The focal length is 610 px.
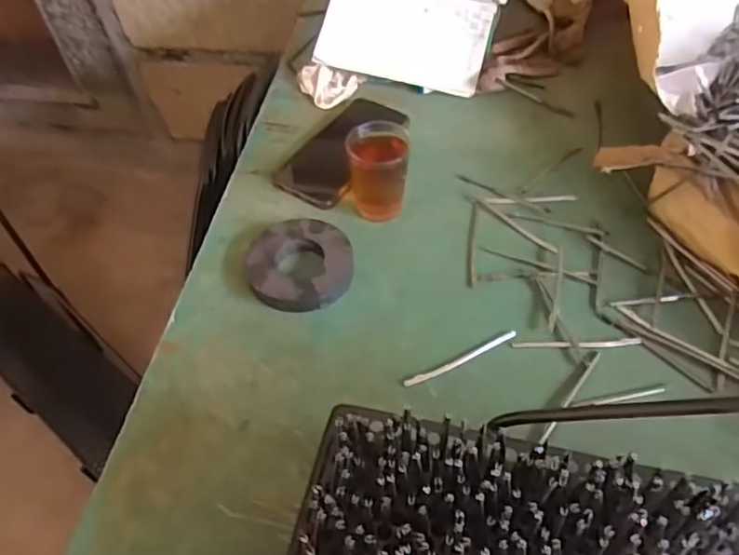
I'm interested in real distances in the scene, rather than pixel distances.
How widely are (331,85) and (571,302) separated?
0.393 meters

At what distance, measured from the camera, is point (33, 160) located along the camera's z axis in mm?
1551

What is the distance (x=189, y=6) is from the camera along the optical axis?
119.3 cm

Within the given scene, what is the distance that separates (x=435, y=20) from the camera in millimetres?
744

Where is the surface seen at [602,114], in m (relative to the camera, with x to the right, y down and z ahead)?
(0.267, -0.187, 0.695)

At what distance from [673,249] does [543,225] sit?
0.395 ft

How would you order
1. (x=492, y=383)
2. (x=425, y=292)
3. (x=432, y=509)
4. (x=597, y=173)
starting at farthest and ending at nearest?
(x=597, y=173) → (x=425, y=292) → (x=492, y=383) → (x=432, y=509)

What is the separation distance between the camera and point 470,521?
0.304 meters

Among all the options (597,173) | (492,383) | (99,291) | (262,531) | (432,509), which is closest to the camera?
(432,509)

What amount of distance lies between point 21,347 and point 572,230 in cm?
119.9

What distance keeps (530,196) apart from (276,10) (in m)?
0.756

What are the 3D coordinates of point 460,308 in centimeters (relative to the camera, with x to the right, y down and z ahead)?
(7.9, 2.7, 53.1)

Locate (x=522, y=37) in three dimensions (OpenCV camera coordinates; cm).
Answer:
(19.3, -30.2, 76.6)

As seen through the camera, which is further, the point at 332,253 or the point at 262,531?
the point at 332,253

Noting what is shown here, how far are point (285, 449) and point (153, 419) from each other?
10.8 cm

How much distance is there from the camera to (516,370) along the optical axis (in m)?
0.492

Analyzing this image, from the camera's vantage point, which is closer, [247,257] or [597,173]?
[247,257]

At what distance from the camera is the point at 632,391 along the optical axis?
477 millimetres

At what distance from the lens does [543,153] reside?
2.143 ft

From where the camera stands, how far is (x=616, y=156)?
595 millimetres

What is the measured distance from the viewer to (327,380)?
49.1 centimetres

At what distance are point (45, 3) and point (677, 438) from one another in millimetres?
1371

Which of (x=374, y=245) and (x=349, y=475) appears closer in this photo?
(x=349, y=475)
